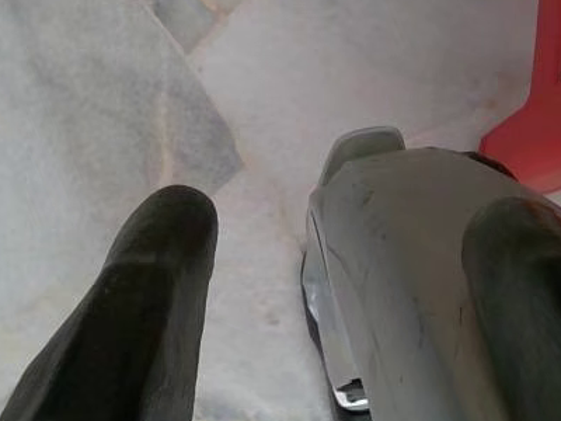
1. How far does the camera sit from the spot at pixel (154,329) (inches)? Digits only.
2.6
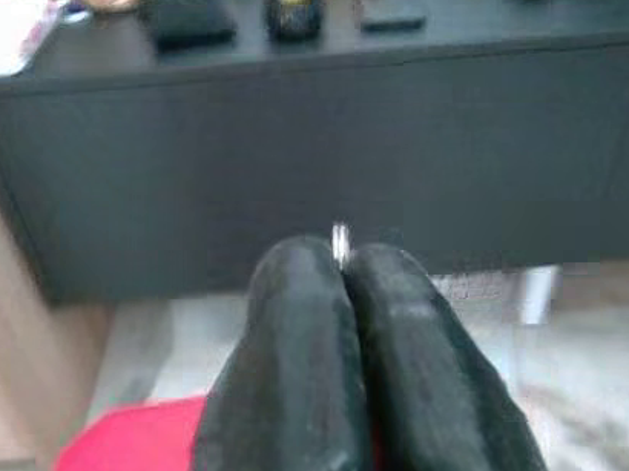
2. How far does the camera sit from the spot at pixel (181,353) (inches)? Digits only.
44.8
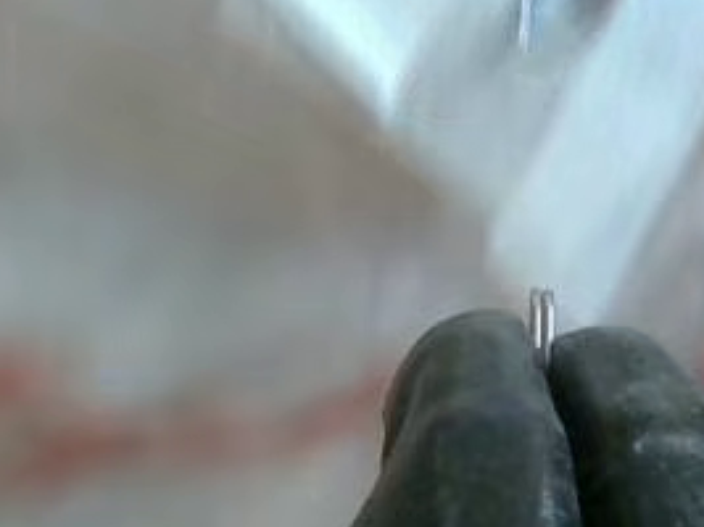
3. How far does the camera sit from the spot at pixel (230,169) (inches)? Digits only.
6.1
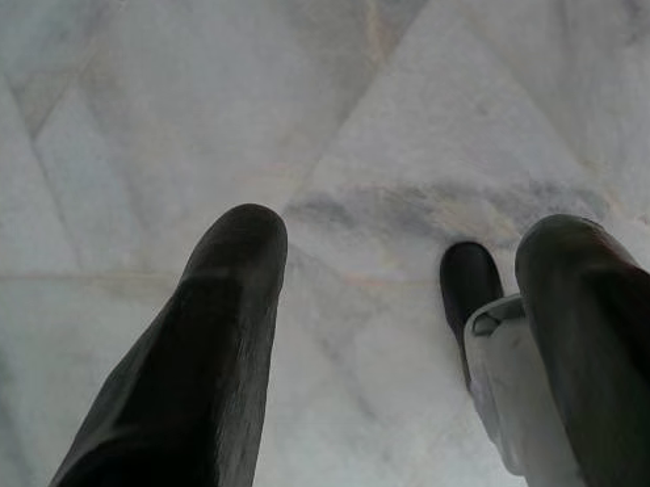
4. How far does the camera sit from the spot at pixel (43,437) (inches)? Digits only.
29.8
